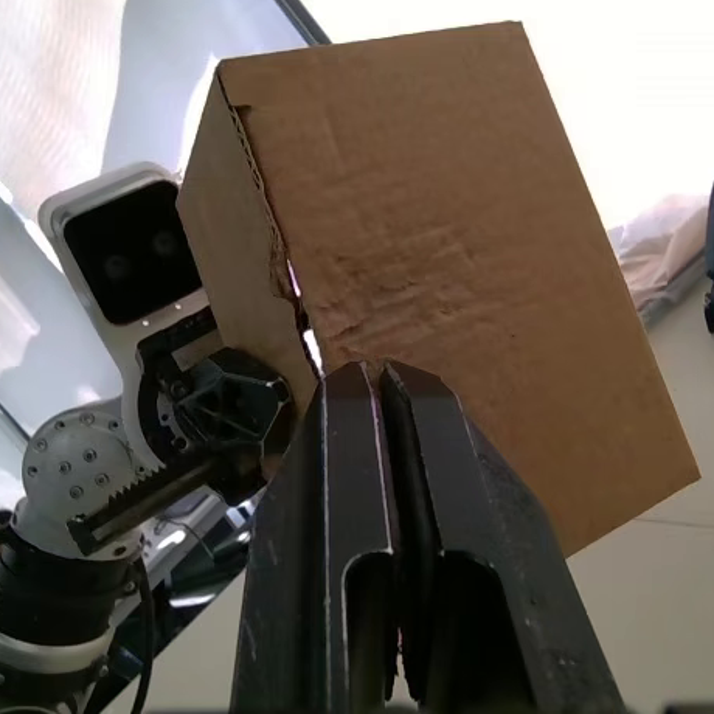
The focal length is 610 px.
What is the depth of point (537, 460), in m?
0.115
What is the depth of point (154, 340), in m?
0.195
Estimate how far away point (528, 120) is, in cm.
12.4
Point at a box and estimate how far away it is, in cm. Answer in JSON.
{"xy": [402, 166], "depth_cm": 11.5}
